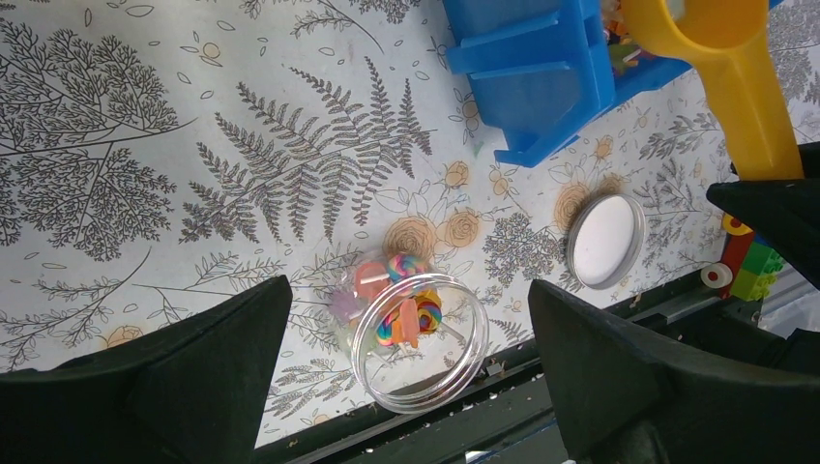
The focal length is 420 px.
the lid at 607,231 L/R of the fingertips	right
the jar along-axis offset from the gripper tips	46 mm
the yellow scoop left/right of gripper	right
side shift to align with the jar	right: 6 mm
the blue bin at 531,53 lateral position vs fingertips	right: 56 mm
